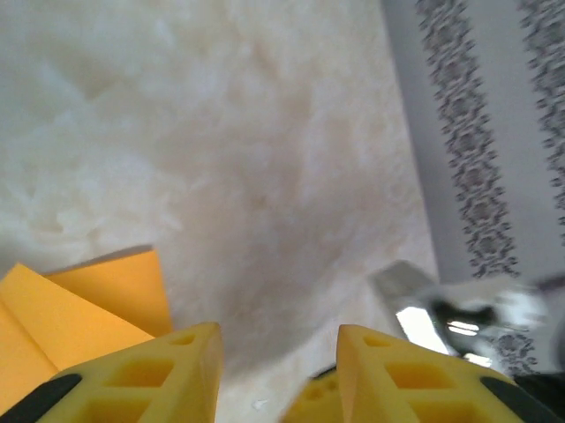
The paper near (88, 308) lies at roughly 16.3 centimeters from the camera.
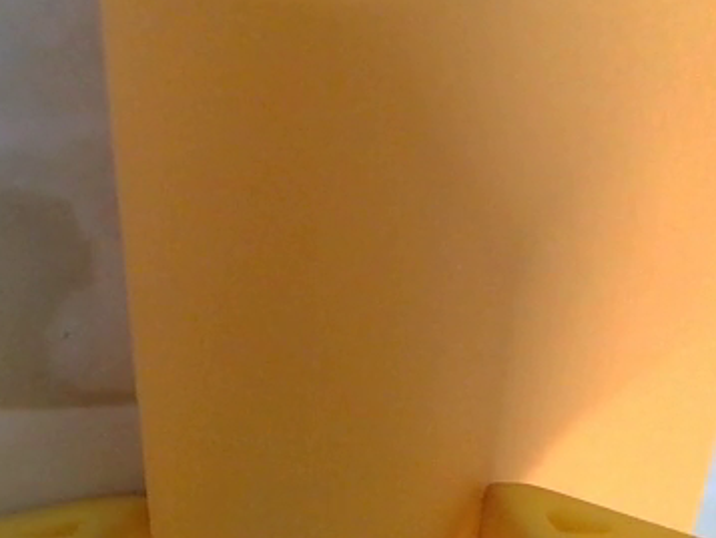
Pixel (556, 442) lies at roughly 10.6 centimeters from the camera.
